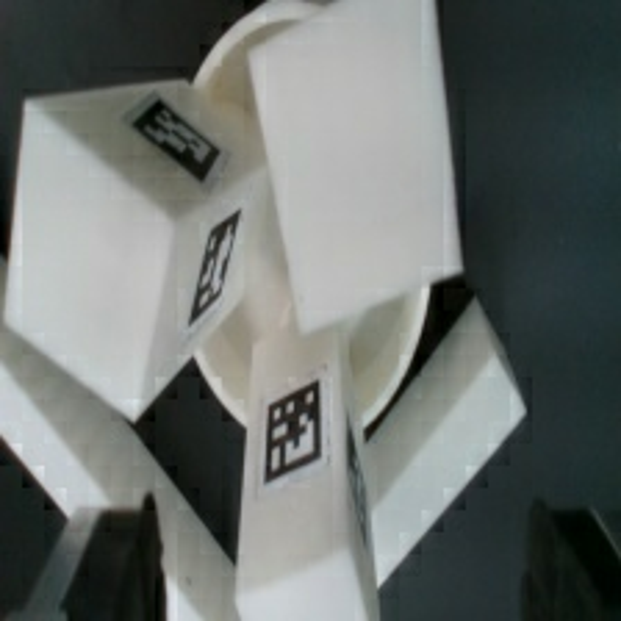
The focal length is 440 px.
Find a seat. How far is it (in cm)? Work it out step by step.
Pixel: (278, 56)
Opposite edges: (271, 175), (446, 145)
Size in pixels = √((446 − 271)² + (175 − 145)²) = 178 px
Actual size ≈ 3.4 cm
Depth = focal length × actual size ÷ size in pixels = 440 × 3.4 ÷ 178 = 8.4 cm
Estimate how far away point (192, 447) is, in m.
0.229
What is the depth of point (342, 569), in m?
0.123
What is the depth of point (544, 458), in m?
0.216
